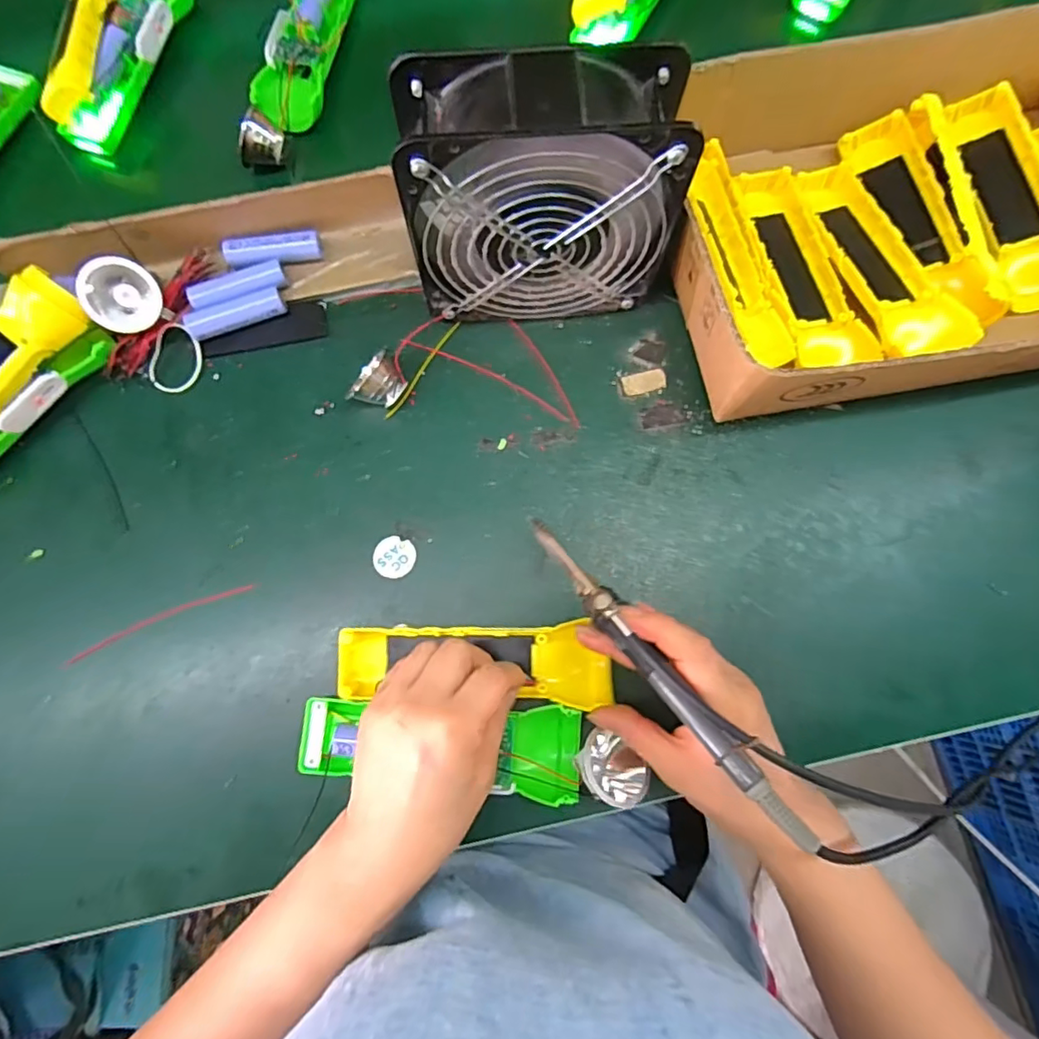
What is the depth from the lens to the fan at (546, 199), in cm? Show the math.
Opposite edges: (392, 155), (700, 153)
Real size parallel to the image plane: about 18.1 cm
Apparent size = sqrt((700 - 392)^2 + (155 - 153)^2) = 308 px
Focal length: about 570 px
Depth = focal length * real size / apparent size = 570 * 18.1 / 308 = 33.5 cm
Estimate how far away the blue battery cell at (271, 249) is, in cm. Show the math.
Opposite edges: (221, 254), (321, 244)
Real size parallel to the image plane: about 7.1 cm
Apparent size = sqrt((321 - 221)^2 + (254 - 244)^2) = 100 px
Depth = focal length * real size / apparent size = 570 * 7.1 / 100 = 40.5 cm
